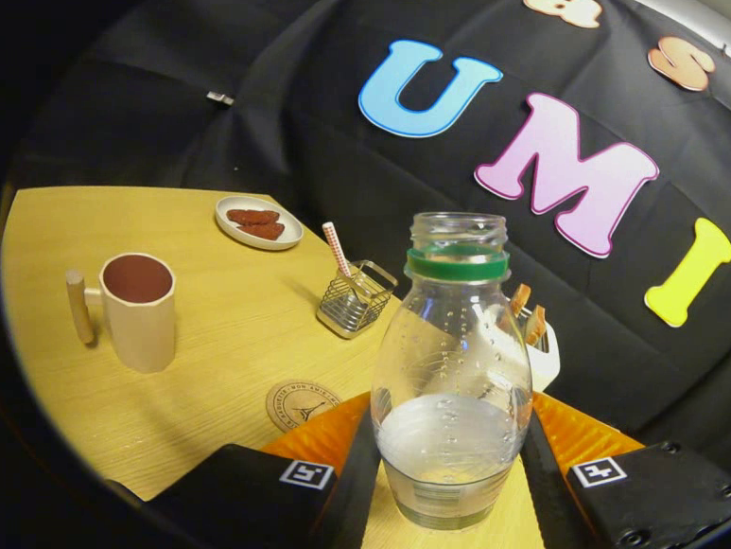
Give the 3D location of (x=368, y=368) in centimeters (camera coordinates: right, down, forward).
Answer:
(-0.2, 14.9, 41.6)

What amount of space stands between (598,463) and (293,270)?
59.0cm

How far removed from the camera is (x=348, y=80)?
0.694 metres

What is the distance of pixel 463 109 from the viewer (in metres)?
0.569

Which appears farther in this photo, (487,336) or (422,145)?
(422,145)

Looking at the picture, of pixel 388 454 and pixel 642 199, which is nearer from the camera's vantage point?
pixel 388 454

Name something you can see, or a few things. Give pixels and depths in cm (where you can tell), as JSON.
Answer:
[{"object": "small wire basket", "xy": [355, 297]}, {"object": "white container", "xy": [542, 354], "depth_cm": 30.1}, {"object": "clear plastic bottle", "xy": [448, 358]}, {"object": "white plate", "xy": [257, 223], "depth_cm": 65.1}, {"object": "wooden table", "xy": [218, 358], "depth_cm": 32.0}, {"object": "round cork coaster", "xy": [303, 403], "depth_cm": 31.0}]

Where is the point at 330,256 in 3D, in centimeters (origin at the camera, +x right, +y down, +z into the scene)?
(-8.6, -5.0, 74.7)

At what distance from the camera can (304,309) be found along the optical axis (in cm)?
49.4

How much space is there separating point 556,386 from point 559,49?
0.952 m

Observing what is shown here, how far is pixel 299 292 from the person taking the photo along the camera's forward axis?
53.5cm

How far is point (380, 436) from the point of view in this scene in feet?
0.348

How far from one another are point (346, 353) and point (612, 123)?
2.385ft

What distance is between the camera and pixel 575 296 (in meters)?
0.536

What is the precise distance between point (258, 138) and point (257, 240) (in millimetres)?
516

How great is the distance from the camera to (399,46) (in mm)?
607

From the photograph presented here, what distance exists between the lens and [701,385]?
389 millimetres

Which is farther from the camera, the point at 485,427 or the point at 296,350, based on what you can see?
the point at 296,350
